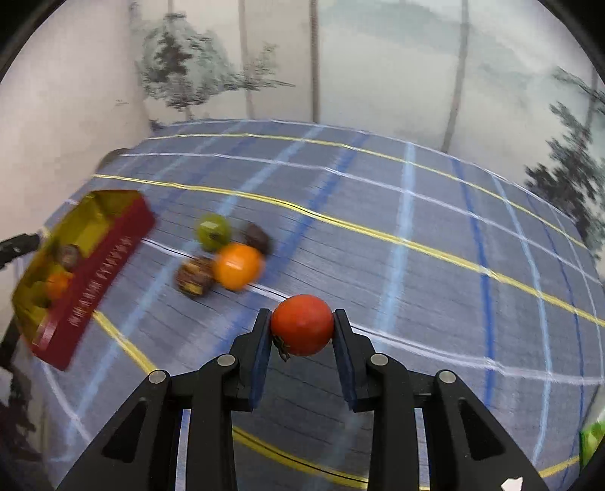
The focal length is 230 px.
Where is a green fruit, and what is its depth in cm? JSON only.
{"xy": [213, 229], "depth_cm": 20.6}
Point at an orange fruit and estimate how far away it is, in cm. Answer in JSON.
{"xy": [238, 264], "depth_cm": 17.9}
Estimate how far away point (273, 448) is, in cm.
11.1
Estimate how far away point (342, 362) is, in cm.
8.4
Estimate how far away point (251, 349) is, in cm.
8.4
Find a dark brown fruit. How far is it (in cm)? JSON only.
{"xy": [255, 237], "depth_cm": 19.7}
